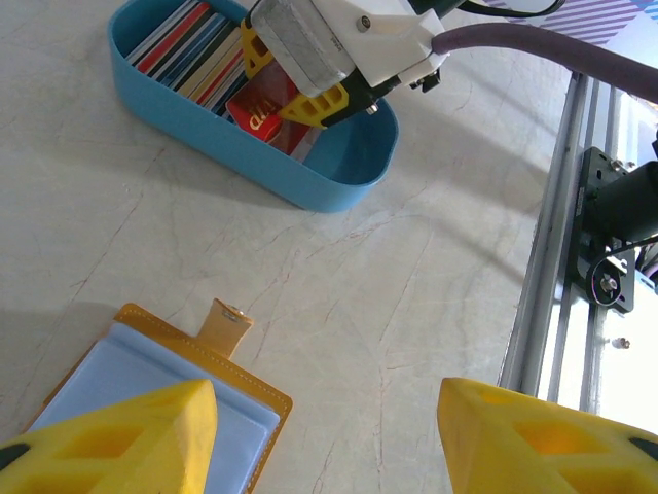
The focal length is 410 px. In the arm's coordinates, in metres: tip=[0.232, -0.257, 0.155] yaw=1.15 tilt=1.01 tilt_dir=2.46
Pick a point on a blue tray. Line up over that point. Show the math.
Blue tray: pixel (348, 160)
Where the gripper would land: (229, 437)
Gap right in the picture ≈ 0.069 m
Gap up in the picture ≈ 0.193 m
Picture right, in the arm's axes = (cos(yaw), sin(yaw)) = (cos(1.15), sin(1.15)) = (0.408, 0.913)
Picture up, in the arm's axes = (-sin(yaw), cos(yaw)) = (-0.913, 0.408)
Move = gap right × picture right + gap up × picture up = 0.069 × (0.408, 0.913) + 0.193 × (-0.913, 0.408) = (-0.148, 0.142) m
New position = tip + move = (0.232, -0.257) + (-0.148, 0.142) = (0.084, -0.115) m
Distance to move = √((-0.148)² + 0.142²) = 0.205 m
Already lined up (within 0.02 m)? 0.205 ≥ 0.02, so no
